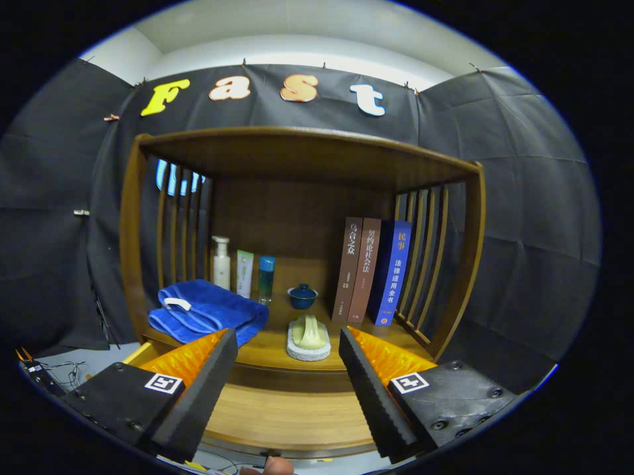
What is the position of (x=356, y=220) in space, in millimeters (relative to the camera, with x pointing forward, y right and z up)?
(449, 83, 41)

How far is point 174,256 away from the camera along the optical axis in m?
0.385

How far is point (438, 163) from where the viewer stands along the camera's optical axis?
28.5 centimetres

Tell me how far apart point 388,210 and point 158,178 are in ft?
3.446

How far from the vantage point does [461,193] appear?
78.6 cm

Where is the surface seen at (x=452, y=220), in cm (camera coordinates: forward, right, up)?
(83.3, 60.8, 9.2)

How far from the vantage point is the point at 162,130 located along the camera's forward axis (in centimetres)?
80.1

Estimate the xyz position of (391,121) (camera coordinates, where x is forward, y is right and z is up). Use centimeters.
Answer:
(97.3, 42.5, 72.2)

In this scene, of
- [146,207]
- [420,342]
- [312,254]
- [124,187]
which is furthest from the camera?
[146,207]

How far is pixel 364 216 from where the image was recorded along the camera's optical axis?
2.034ft

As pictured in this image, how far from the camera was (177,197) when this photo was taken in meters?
0.378

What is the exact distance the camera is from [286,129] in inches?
9.79

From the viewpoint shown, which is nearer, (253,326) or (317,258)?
(253,326)

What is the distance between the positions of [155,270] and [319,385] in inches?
40.37

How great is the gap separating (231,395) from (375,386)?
370 millimetres

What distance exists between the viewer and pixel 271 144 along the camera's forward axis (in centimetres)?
29.1

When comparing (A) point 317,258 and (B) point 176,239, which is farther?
(A) point 317,258

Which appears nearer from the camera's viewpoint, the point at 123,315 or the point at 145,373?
the point at 145,373

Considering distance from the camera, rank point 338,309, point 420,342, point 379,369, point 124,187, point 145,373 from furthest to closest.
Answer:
point 338,309 > point 420,342 > point 124,187 > point 379,369 > point 145,373

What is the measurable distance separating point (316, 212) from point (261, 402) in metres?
0.547

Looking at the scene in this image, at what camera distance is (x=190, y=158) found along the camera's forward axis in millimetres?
339

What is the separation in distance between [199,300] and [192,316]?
4.8 centimetres

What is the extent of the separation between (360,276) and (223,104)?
113.4 centimetres
